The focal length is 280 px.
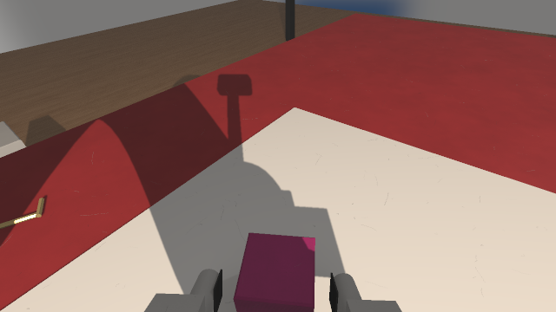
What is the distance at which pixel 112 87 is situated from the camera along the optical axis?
238.5 centimetres

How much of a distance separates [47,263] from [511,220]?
0.369 meters

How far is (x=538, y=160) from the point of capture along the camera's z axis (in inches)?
11.55

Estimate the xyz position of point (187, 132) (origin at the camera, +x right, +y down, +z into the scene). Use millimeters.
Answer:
(-114, -30, 356)

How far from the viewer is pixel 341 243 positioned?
0.718ft

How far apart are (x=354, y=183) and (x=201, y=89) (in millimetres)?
300

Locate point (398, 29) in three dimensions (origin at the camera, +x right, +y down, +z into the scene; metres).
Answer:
(0.297, -0.312, 0.697)

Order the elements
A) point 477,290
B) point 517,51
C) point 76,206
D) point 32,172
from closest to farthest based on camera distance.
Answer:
1. point 477,290
2. point 76,206
3. point 32,172
4. point 517,51

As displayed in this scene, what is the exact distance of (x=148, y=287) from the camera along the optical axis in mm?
196

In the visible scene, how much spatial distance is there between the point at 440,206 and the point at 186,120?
0.309 m

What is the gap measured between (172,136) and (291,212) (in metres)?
0.191

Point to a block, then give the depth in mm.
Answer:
(276,274), 156 mm

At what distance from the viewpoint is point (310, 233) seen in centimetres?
22.7

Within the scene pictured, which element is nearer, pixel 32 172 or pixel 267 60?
pixel 32 172

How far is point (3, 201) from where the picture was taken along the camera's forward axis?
269 millimetres

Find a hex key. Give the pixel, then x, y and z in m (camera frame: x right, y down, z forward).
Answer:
(27, 217), at (-0.220, 0.054, 0.248)

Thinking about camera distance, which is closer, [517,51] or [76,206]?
[76,206]

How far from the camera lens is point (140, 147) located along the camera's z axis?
33.2 cm

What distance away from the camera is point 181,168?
11.80 inches
